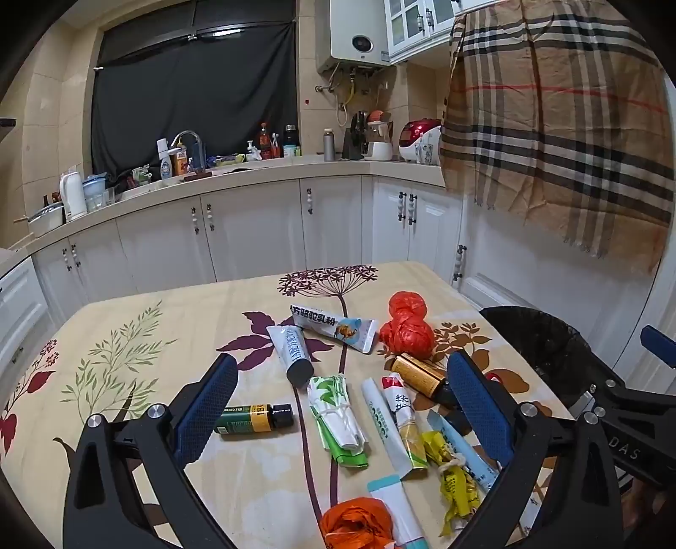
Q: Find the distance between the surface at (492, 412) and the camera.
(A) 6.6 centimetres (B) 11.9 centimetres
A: (A) 6.6 centimetres
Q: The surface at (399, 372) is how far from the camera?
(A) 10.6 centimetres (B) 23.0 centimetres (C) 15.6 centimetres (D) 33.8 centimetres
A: (B) 23.0 centimetres
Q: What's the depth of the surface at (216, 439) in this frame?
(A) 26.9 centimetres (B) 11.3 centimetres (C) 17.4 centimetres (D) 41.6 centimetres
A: (C) 17.4 centimetres
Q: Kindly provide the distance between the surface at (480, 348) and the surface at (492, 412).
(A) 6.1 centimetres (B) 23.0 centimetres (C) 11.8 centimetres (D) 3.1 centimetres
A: (B) 23.0 centimetres
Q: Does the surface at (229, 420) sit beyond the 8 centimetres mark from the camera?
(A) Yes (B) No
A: (A) Yes
